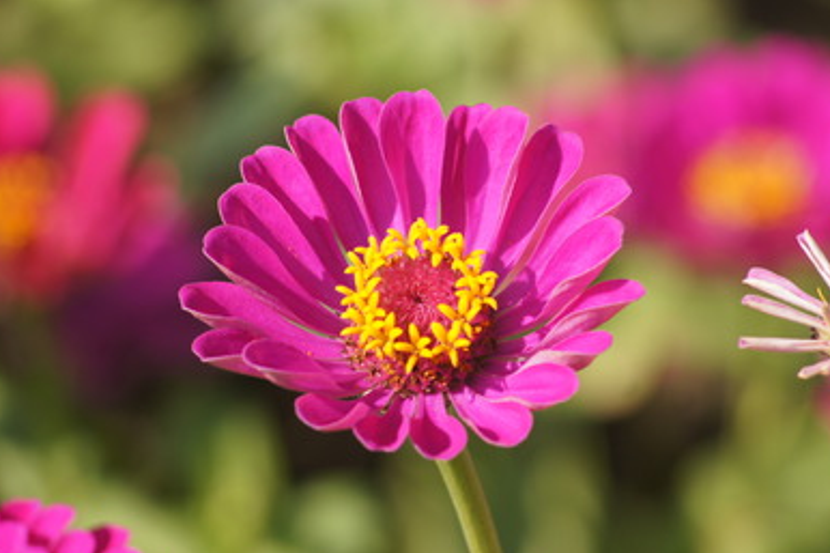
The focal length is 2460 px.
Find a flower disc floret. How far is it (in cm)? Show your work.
Pixel: (416, 308)
Edges: (403, 390), (428, 227)
Size in the image = √((428 - 403)² + (390 - 227)²) = 165 px
True size ≈ 2.3 cm
Distance = focal length · true size / size in the image = 2460 · 2.3 / 165 = 34.3 cm
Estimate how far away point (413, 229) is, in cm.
33.4
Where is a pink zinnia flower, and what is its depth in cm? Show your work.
Pixel: (413, 274)
Edges: (185, 287), (633, 282)
Size in the image = √((633 - 185)² + (287 - 282)²) = 448 px
True size ≈ 6.0 cm
Distance = focal length · true size / size in the image = 2460 · 6.0 / 448 = 32.9 cm
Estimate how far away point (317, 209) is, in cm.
33.1
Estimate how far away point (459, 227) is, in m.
0.340
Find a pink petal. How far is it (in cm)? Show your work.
Pixel: (248, 315)
Edges: (181, 289), (338, 351)
Size in the image = √((338 - 181)² + (351 - 289)²) = 169 px
True size ≈ 2.2 cm
Distance = focal length · true size / size in the image = 2460 · 2.2 / 169 = 32.0 cm
